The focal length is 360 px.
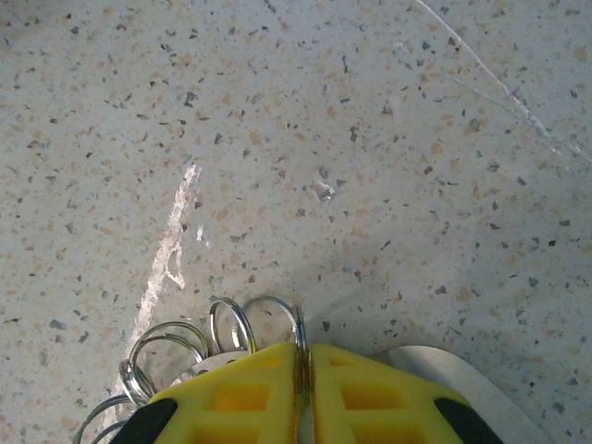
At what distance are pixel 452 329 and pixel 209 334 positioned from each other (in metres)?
0.07

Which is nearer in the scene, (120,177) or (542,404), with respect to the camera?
(542,404)

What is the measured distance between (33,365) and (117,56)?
109mm

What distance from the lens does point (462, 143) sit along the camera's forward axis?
11.3 cm

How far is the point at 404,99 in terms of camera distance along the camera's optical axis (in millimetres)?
116

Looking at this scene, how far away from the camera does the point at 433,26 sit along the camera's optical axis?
0.12 metres

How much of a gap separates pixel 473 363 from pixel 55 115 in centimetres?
16.0

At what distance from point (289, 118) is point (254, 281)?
5.4cm

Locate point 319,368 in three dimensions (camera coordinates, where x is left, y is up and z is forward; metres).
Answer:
(-0.005, -0.030, 0.075)

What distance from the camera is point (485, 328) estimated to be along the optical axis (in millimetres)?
105

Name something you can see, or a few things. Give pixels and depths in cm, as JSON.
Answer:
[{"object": "speckled table", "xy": [370, 139], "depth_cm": 11.6}]

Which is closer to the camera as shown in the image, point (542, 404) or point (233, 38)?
point (542, 404)

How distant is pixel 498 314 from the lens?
105 mm

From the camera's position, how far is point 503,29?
116mm

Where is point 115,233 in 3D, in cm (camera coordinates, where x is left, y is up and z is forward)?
(6.1, -0.3, 12.0)

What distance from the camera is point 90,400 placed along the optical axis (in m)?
0.11

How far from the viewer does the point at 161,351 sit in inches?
4.47
